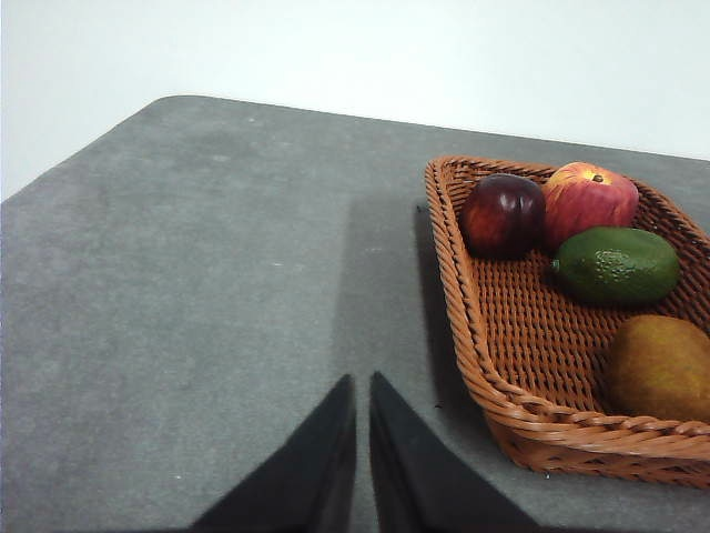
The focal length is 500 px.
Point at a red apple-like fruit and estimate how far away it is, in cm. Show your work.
Pixel: (588, 197)
Endpoints: (546, 212), (632, 183)
Span in pixels = √((632 − 546)² + (212 − 183)²) = 91 px
True span ≈ 6.5 cm
Distance = focal length × true span / span in pixels = 500 × 6.5 / 91 = 35.7 cm
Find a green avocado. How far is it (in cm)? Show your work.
Pixel: (607, 265)
Endpoints: (615, 227), (615, 303)
Span in pixels = 303 − 227 = 76 px
True span ≈ 5.2 cm
Distance = focal length × true span / span in pixels = 500 × 5.2 / 76 = 34.2 cm
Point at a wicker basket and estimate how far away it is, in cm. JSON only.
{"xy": [530, 347], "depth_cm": 31.1}
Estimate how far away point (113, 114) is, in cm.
70.6
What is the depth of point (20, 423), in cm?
23.6
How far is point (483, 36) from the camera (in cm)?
64.9
